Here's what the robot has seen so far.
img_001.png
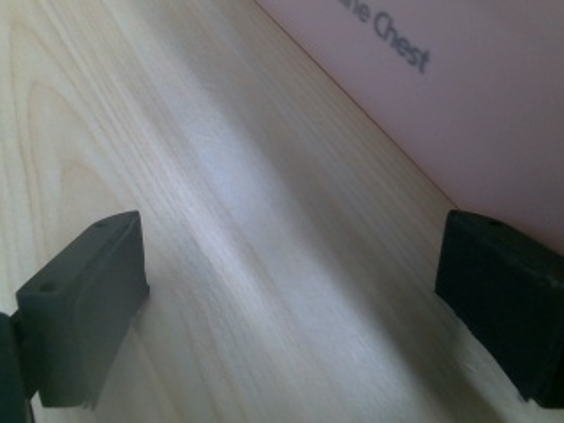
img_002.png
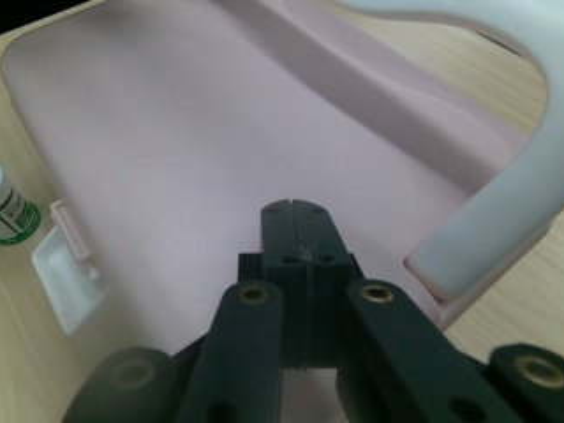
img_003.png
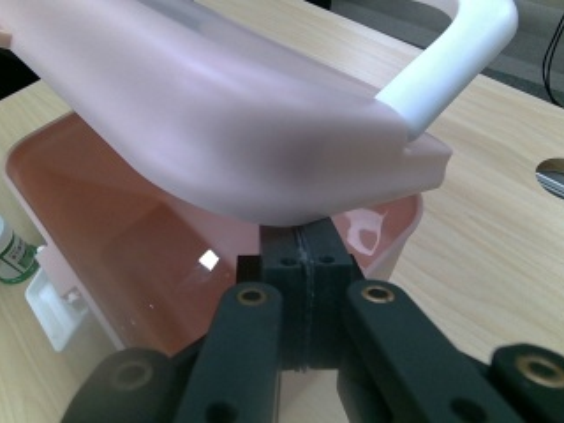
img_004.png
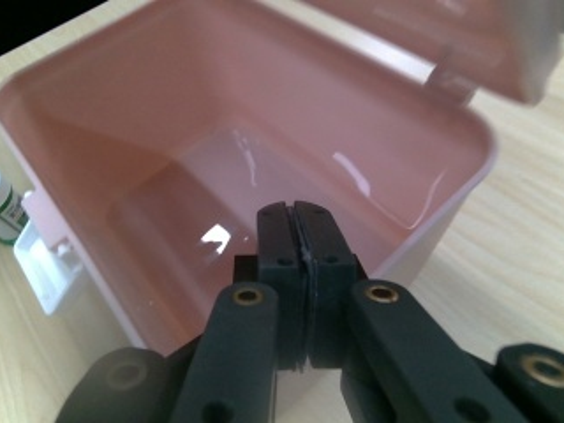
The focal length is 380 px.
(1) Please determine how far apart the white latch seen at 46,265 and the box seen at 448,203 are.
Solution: roughly 17.2 centimetres
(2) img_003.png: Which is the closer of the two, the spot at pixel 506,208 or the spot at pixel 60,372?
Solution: That would be the spot at pixel 60,372.
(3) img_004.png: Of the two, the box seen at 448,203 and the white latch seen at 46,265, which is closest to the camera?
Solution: That's the box.
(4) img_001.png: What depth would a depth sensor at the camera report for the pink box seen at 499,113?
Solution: It's about 9.3 centimetres away.
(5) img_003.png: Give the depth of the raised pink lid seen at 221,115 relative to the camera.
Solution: Depth: 7.4 centimetres.
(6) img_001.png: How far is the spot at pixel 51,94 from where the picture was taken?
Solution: 13.4 centimetres, roughly.
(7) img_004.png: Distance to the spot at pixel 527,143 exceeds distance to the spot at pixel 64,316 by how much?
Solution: The gap is 4.9 centimetres.
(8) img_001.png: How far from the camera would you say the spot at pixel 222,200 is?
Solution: The camera is 11.6 centimetres from the spot at pixel 222,200.
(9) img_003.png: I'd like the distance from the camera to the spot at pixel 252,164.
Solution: Maybe 7.9 centimetres.
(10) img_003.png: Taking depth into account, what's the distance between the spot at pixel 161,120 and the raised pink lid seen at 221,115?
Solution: It's about 1.6 centimetres.
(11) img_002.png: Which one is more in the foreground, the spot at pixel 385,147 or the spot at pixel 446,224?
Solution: Going with the spot at pixel 446,224.
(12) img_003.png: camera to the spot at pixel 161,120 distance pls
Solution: I'd estimate 8.1 centimetres.
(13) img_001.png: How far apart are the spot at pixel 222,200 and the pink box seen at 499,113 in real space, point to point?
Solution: Just about 7.5 centimetres.
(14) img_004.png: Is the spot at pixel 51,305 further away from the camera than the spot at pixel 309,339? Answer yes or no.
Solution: Yes
